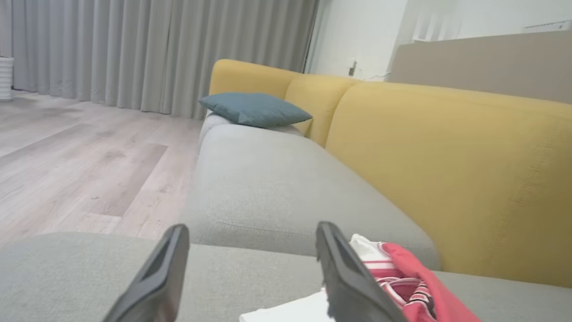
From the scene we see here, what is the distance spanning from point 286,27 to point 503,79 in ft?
9.35

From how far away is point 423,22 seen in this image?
1883mm

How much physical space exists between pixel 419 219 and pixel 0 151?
1964 mm

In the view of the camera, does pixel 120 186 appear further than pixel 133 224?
Yes

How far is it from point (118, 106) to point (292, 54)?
196.0 cm

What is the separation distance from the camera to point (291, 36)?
3.72m

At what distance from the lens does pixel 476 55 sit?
4.338 ft

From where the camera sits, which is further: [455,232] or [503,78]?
[503,78]

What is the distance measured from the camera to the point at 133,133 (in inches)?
98.35

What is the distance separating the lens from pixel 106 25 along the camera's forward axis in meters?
3.32

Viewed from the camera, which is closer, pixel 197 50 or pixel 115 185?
pixel 115 185

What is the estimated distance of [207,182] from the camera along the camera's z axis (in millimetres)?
791

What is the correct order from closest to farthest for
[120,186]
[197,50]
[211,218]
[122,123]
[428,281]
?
[428,281] → [211,218] → [120,186] → [122,123] → [197,50]

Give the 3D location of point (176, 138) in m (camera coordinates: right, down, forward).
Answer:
(-0.877, -0.183, 2.617)

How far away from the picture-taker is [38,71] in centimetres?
327.0

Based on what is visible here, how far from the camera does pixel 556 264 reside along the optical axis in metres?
0.71

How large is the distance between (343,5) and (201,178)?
2510 millimetres

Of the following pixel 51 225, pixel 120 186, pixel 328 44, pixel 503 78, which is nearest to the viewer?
pixel 51 225

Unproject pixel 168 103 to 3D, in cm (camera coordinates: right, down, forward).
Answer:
(-129.3, -63.6, 362.4)

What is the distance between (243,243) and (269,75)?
2422 millimetres

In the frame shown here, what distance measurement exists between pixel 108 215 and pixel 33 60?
10.134ft

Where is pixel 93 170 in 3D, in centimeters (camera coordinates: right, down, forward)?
(-97.1, 4.3, 157.4)

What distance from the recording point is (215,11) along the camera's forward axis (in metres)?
3.51
